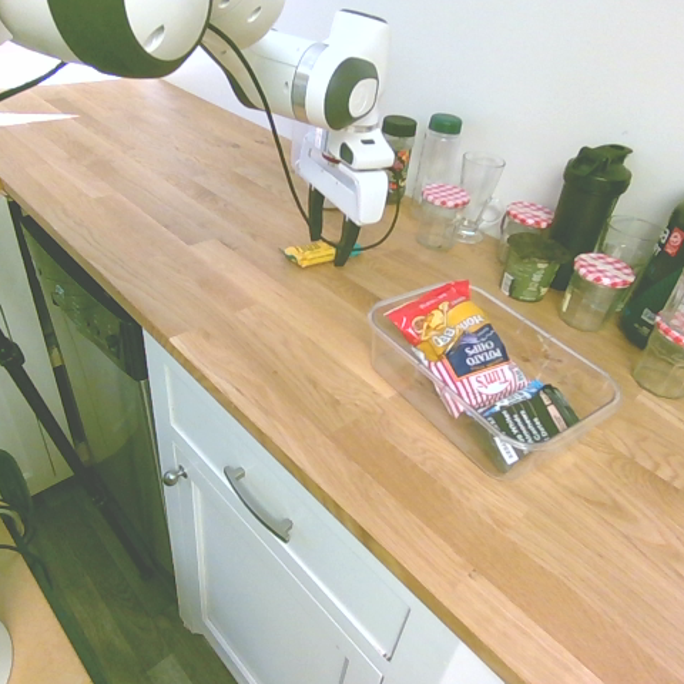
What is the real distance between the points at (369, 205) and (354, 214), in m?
0.03
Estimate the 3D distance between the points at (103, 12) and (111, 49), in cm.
2.1
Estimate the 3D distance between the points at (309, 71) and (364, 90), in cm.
7.1
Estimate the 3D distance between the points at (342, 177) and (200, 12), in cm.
49.5
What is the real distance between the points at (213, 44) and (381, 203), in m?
0.30
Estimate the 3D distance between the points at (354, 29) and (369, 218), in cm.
23.5
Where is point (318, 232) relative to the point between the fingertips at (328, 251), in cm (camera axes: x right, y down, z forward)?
-1.7, -3.4, 1.7
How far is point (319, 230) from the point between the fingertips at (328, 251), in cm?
4.4
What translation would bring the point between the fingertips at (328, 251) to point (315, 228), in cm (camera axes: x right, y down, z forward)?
-2.1, -4.0, 0.9
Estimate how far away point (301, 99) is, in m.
0.66
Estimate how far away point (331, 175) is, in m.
0.83
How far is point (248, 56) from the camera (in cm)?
66.0
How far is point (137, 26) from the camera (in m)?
0.30
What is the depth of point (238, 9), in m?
0.44
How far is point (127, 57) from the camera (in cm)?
31.0
